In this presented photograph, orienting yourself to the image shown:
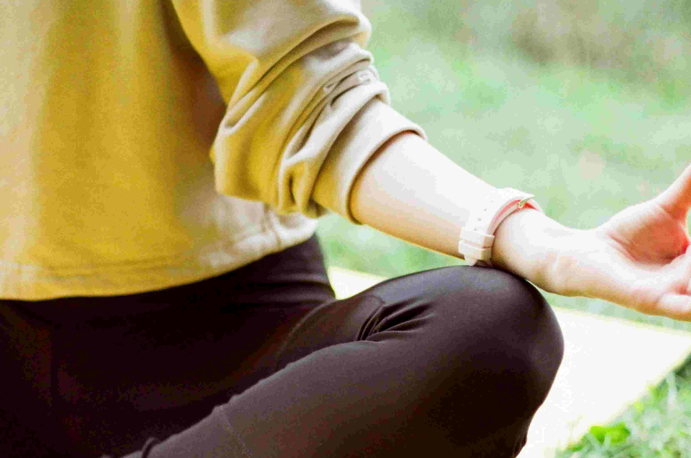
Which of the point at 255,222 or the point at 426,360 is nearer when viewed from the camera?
the point at 426,360

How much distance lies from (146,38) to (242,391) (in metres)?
0.39

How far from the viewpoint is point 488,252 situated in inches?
42.6

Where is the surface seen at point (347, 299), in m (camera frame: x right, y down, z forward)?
(0.00, 0.08, 1.18)

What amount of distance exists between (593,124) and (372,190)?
263cm

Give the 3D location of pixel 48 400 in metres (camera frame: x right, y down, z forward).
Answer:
(-0.35, 0.20, 1.26)

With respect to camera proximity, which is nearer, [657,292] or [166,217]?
[657,292]

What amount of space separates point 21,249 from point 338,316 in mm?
344

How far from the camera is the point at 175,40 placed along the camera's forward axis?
117cm

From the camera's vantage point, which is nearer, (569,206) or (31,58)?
(31,58)

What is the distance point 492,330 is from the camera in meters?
1.03

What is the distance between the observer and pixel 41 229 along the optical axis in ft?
3.78

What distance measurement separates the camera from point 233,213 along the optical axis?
1.22 m

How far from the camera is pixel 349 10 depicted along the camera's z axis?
109 centimetres

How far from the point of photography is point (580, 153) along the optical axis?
3.35m

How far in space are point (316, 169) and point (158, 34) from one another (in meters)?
0.22

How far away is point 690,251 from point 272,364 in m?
0.47

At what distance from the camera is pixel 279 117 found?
3.60 feet

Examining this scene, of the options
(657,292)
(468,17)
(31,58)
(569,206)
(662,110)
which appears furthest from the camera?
(468,17)

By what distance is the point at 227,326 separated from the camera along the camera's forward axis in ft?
4.06

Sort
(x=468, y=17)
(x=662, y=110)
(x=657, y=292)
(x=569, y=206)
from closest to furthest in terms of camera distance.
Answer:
(x=657, y=292) → (x=569, y=206) → (x=662, y=110) → (x=468, y=17)

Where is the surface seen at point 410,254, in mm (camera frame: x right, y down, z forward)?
(150, 61, 2555)

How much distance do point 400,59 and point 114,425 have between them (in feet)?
10.0
